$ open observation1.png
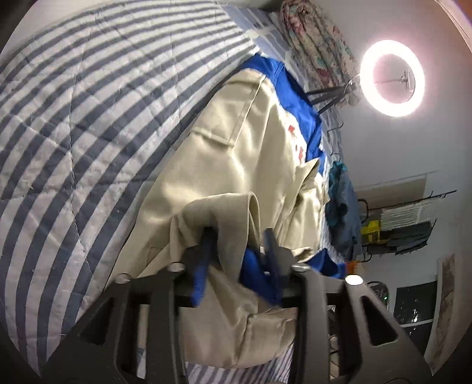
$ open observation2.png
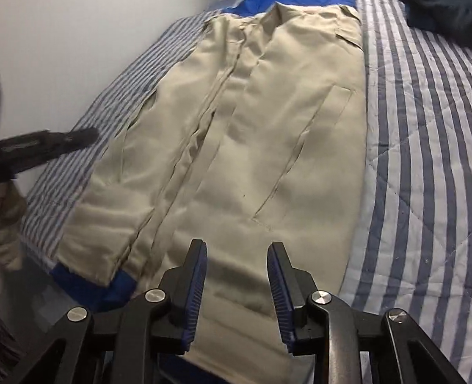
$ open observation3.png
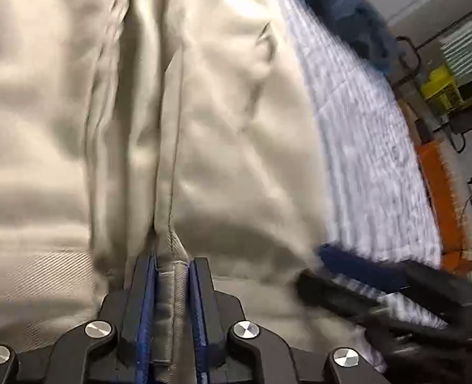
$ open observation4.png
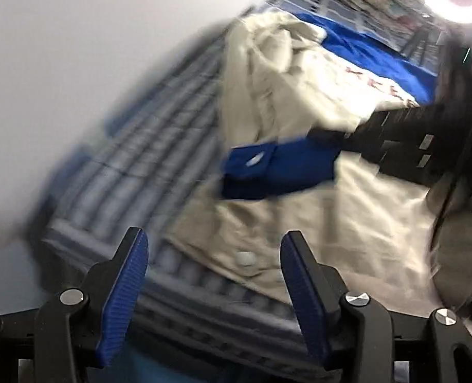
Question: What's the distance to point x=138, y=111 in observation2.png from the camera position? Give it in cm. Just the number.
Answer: 33.4

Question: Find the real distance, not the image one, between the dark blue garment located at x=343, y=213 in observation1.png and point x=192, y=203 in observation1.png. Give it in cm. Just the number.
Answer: 47.6

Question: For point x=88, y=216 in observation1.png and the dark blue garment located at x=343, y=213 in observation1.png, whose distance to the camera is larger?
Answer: dark blue garment located at x=343, y=213 in observation1.png

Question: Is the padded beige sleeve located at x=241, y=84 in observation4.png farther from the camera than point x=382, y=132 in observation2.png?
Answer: yes

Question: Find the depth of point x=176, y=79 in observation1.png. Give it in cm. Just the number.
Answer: 16.6

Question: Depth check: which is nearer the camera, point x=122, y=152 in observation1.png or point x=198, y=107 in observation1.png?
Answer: point x=122, y=152 in observation1.png

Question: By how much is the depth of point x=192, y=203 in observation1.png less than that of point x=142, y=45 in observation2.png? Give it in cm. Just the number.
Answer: 53.4

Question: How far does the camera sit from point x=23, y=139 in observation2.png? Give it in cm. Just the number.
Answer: 21.4

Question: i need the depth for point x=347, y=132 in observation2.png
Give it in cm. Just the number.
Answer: 23.0

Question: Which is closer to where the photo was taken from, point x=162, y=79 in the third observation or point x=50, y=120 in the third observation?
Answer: point x=50, y=120 in the third observation

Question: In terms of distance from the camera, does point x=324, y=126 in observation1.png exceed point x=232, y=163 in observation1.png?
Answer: yes

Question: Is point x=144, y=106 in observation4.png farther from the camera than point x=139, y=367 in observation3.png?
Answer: yes

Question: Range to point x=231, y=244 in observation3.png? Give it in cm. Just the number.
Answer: 16.5

